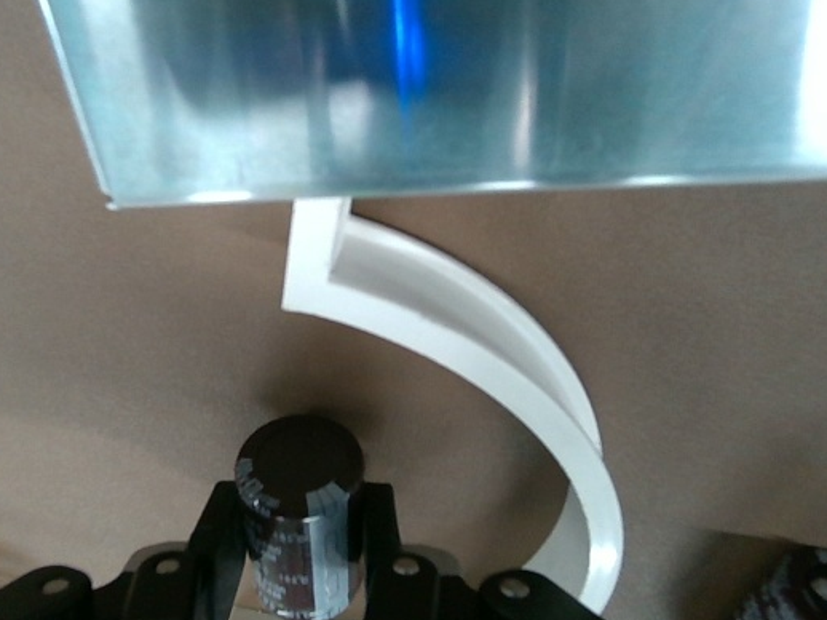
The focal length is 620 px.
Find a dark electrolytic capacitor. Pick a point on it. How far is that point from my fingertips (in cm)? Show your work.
Where the fingertips would meet: at (301, 539), depth ~ 16.4 cm
Dark electrolytic capacitor: at (299, 507), depth ~ 13.3 cm
Forward = object depth - fingertip depth = 13.3 - 16.4 = -3.1 cm
Right of the fingertips ~ 0.1 cm
Down from the fingertips ~ -1.9 cm
Straight-line distance = sqrt(forward**2 + right**2 + down**2) = sqrt((-3.1)**2 + 0.1**2 + (-1.9)**2) = 3.6 cm
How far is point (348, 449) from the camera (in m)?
0.145
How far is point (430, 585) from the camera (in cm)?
11.2
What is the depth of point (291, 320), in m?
0.142
